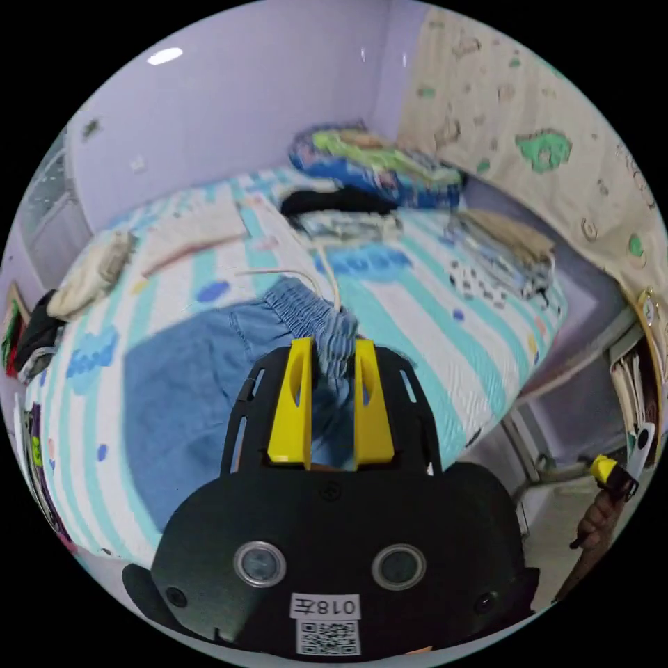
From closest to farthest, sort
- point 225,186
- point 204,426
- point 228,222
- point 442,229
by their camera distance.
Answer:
1. point 204,426
2. point 228,222
3. point 442,229
4. point 225,186

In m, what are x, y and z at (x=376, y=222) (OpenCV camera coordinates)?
(0.132, -0.388, 0.571)

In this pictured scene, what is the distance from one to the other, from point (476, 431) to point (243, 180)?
1797 mm

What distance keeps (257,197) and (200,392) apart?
3.312 feet

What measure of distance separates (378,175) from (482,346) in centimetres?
84.0

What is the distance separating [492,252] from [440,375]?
2.165ft

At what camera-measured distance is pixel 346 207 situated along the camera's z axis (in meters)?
0.545

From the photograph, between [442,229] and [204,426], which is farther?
[442,229]

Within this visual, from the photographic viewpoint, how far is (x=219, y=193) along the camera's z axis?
2.930 feet

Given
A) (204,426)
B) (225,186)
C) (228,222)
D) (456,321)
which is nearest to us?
(204,426)

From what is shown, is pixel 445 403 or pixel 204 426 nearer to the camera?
pixel 204 426

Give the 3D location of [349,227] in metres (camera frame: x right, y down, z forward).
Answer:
(0.042, -0.349, 0.548)

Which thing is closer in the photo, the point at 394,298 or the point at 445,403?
the point at 445,403

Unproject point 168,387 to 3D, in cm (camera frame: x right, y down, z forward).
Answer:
(-29.6, 8.3, 26.6)

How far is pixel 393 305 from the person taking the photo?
434 millimetres

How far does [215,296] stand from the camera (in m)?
0.412

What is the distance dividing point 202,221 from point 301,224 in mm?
430

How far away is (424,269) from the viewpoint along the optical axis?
21.63 inches

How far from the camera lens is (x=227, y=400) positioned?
0.885 ft

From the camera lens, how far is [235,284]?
439mm

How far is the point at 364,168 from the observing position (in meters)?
0.754

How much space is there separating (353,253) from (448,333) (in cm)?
35.3

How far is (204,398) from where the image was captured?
26.8cm
